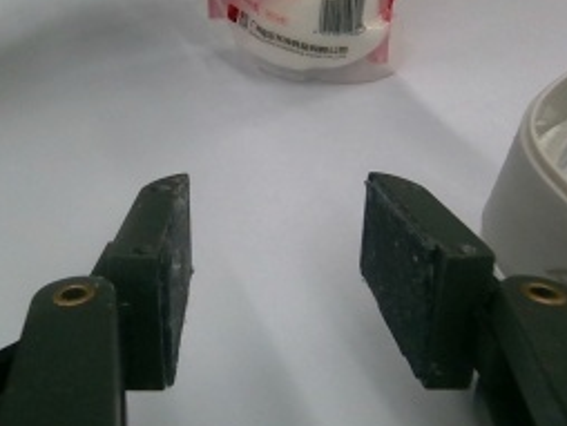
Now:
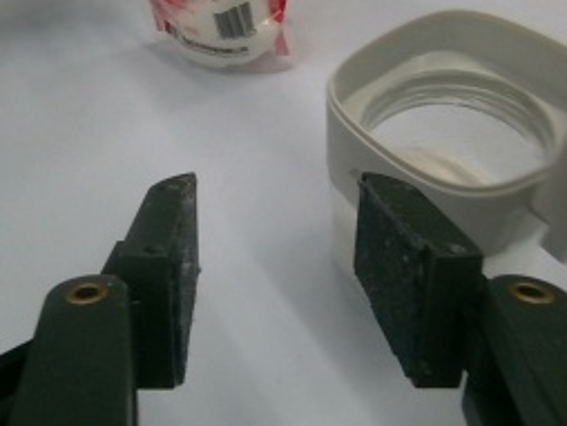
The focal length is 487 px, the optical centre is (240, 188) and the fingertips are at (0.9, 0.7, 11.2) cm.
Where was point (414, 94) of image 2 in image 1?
out of view
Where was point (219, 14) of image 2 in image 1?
[330, 0]
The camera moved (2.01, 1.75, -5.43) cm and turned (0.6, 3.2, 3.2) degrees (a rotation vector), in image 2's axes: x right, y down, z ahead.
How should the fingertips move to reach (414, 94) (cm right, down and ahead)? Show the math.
Match in image 1: out of view, so can't triangulate
Estimated depth: about 18.7 cm
Right of the camera = (x - centre x) * depth / focal length = (414 - 240) * 18.7 / 487 = 6.7 cm
Down from the camera = (y - centre y) * depth / focal length = (94 - 188) * 18.7 / 487 = -3.6 cm
From the fingertips = (right, down, depth) - fingertips = (6.7, -3.6, 18.7) - (0.9, 0.7, 11.2) = (5.8, -4.3, 7.5) cm
Would the fingertips close on that exact spot? no
